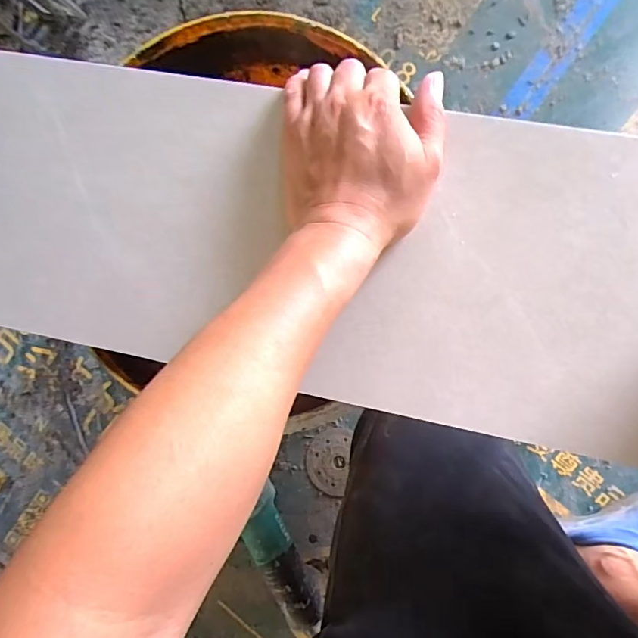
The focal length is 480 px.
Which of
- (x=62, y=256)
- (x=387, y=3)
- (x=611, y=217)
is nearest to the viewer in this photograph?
(x=611, y=217)

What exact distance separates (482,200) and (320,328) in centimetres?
15.1

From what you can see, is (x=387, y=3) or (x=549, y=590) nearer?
(x=549, y=590)

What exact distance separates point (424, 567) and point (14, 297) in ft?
1.326

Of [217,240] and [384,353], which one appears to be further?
[217,240]

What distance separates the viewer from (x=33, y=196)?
0.401 m

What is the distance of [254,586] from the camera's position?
2.257ft

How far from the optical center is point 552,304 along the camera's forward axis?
1.009 ft

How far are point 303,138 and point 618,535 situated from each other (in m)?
0.557

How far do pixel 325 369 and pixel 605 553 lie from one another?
441 mm

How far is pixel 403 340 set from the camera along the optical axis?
1.071ft

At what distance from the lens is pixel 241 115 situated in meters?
0.367

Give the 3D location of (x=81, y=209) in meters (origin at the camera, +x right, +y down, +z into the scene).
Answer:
(-0.178, -0.080, 0.385)

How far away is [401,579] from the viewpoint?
15.03 inches

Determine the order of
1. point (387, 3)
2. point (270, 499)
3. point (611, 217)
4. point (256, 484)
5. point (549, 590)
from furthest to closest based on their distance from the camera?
point (387, 3) → point (270, 499) → point (549, 590) → point (611, 217) → point (256, 484)

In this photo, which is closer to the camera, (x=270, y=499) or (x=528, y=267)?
(x=528, y=267)

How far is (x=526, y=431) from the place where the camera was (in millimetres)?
306

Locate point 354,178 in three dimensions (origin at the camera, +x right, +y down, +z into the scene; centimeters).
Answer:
(2.3, -8.3, 30.0)

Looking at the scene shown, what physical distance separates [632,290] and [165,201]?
330 mm

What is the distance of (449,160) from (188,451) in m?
0.252

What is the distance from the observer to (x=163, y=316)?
14.39 inches

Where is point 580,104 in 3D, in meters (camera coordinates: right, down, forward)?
(0.350, -0.282, 0.649)

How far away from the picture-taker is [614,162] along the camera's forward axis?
30.6 cm
